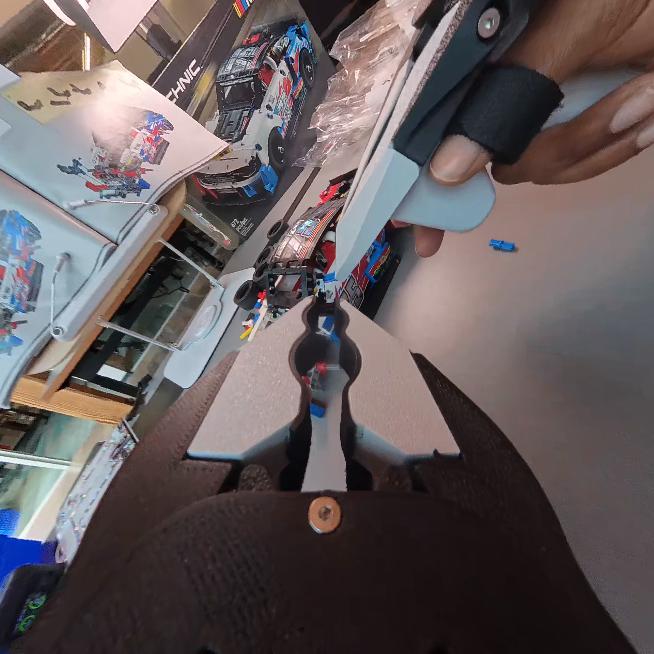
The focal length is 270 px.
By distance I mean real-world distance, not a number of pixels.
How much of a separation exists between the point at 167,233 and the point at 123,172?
4.469 ft

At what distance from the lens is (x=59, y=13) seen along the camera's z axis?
40.2 centimetres

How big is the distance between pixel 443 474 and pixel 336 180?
32.5 centimetres

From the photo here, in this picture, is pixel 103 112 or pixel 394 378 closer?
pixel 394 378

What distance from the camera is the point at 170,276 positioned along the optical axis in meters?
1.714

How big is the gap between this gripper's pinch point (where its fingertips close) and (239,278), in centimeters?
39.4

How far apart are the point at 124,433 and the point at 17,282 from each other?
239 mm

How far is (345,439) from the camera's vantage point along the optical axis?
80 millimetres

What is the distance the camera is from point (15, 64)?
2.912 meters

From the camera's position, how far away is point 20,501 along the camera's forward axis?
365.4 cm

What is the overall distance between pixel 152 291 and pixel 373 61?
1.589 m

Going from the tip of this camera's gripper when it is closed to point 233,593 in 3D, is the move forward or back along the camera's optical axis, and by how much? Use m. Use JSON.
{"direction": "back", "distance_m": 0.111}

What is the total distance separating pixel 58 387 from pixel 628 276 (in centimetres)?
189.3

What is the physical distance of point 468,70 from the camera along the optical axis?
0.082 meters

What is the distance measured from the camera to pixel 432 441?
67mm

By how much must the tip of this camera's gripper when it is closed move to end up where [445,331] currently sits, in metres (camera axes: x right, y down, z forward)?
(0.082, 0.018, 0.038)

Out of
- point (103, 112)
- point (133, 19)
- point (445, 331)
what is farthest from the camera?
point (133, 19)

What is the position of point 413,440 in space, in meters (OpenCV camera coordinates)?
(0.021, 0.028, 0.068)

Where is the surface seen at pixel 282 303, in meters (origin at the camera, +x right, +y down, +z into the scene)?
(-0.041, -0.021, 0.251)

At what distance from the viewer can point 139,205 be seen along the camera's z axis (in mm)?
356

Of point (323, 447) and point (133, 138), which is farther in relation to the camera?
point (133, 138)

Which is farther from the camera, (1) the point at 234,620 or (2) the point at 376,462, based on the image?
(2) the point at 376,462

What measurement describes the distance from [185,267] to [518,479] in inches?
160.98

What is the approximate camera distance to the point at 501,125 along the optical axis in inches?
3.61

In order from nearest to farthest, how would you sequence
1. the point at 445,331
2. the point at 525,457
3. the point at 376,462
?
1. the point at 376,462
2. the point at 525,457
3. the point at 445,331

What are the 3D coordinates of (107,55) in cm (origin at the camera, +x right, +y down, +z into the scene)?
(-295.7, -365.5, 369.6)

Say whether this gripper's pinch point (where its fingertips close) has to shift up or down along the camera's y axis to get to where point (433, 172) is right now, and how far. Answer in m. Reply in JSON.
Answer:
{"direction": "up", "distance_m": 0.045}
